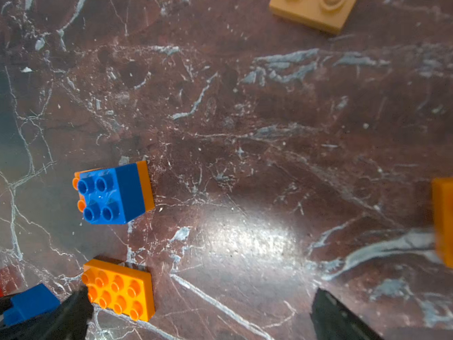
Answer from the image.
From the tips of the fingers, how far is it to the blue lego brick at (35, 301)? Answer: 126 millimeters in a straight line.
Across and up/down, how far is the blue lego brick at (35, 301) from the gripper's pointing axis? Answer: Move 109 millimeters left and 52 millimeters down.
